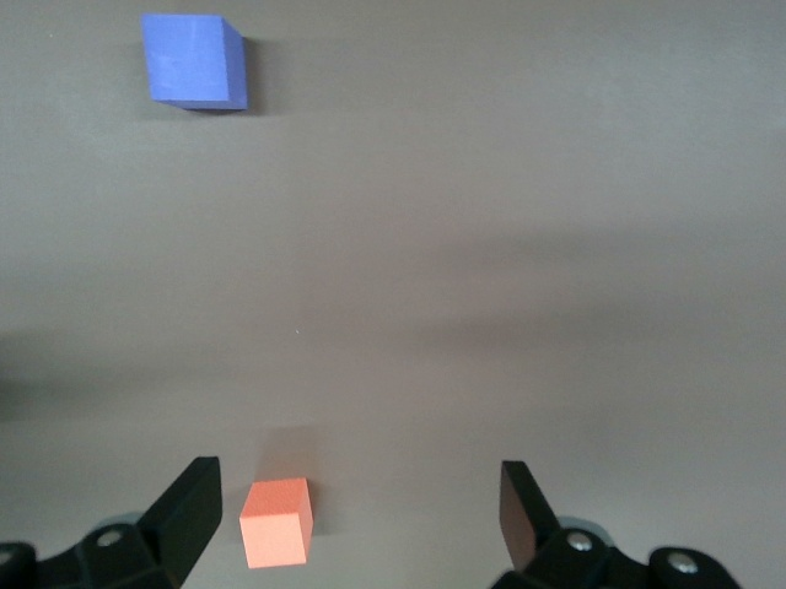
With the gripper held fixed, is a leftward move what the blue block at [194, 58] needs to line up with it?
No.

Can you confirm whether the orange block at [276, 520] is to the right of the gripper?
No.

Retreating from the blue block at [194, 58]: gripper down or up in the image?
Down.

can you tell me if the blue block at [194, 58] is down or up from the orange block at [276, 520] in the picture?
Up.

